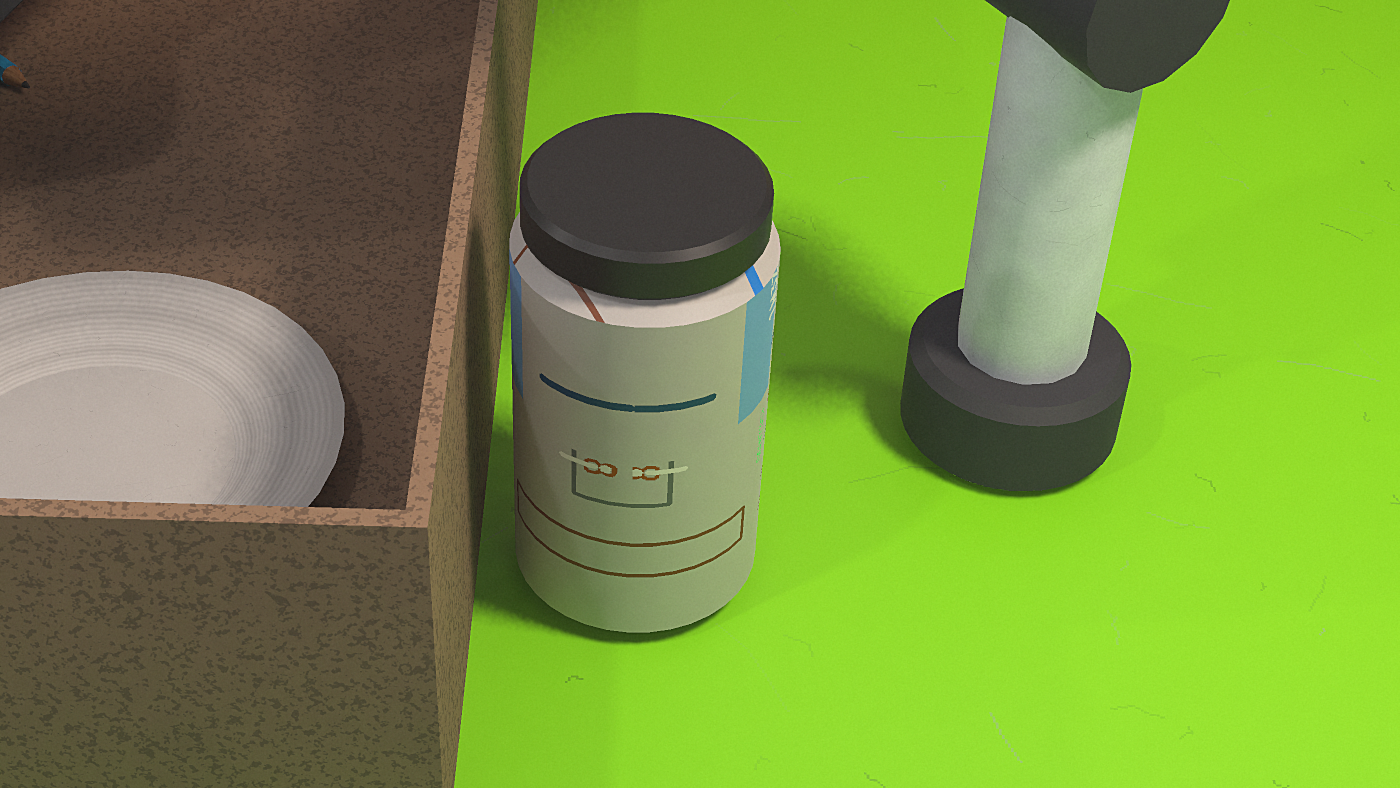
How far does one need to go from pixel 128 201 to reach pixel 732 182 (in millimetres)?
296

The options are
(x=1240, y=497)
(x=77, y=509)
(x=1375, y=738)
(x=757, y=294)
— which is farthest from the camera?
(x=1240, y=497)

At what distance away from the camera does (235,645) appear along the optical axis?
50.0cm

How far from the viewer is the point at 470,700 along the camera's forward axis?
0.593 metres

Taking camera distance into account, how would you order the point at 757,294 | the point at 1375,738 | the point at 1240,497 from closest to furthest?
the point at 757,294
the point at 1375,738
the point at 1240,497

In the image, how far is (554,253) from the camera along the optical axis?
53.3cm

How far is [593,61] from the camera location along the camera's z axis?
84.3 centimetres

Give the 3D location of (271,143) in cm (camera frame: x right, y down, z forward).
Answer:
(-15.8, -9.2, 78.6)

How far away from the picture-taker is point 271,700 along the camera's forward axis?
20.18 inches

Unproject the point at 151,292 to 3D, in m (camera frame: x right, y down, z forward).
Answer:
(-0.178, -0.033, 0.695)

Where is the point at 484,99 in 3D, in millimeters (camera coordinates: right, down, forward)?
(-61, -83, 604)

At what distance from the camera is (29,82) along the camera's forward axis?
0.809 m

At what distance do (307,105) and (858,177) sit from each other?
20.9 centimetres

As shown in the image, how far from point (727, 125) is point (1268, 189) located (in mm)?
204

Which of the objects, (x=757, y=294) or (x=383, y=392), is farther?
(x=383, y=392)

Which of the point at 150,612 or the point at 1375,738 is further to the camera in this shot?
the point at 1375,738

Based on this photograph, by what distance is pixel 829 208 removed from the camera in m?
0.775

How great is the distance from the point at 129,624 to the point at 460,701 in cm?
11.5

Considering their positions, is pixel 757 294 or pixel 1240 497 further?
pixel 1240 497

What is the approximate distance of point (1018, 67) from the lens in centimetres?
58.8

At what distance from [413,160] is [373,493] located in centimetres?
17.6

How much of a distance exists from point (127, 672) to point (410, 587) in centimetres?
7.5

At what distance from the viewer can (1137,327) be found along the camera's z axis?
0.731 m
